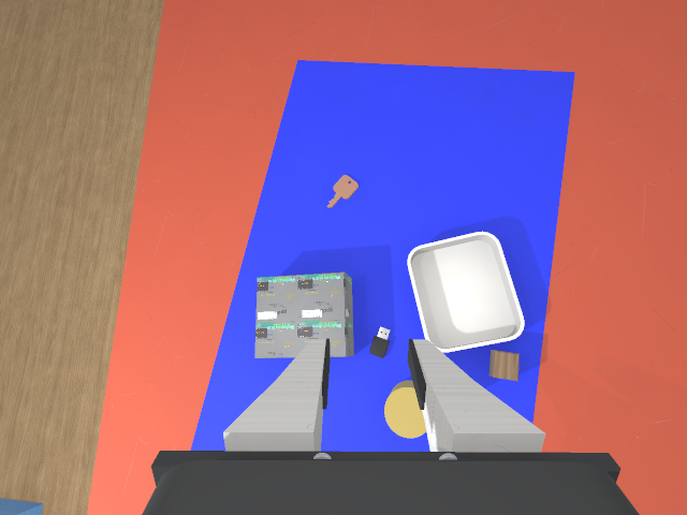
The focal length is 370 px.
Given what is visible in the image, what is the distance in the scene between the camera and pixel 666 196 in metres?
0.398

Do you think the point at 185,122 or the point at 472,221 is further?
the point at 185,122

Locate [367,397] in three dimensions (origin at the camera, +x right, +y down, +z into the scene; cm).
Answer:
(2.7, 15.9, 41.4)

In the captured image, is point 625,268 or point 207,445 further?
point 207,445

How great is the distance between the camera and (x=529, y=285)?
405 mm

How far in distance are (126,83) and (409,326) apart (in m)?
1.713

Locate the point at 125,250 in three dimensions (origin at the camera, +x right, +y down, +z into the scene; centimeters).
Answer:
(-81.4, -2.6, 136.0)

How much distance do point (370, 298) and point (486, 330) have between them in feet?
0.438

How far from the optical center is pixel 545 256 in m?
0.409

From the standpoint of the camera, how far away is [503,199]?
0.432 meters

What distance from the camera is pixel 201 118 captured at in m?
0.550

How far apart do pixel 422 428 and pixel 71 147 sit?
1810mm

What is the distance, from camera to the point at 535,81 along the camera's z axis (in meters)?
0.456

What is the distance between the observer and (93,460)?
120.2cm

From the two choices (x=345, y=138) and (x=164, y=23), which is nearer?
(x=345, y=138)

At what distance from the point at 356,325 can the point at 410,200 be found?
16.8 centimetres

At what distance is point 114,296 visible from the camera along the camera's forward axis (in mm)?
1326
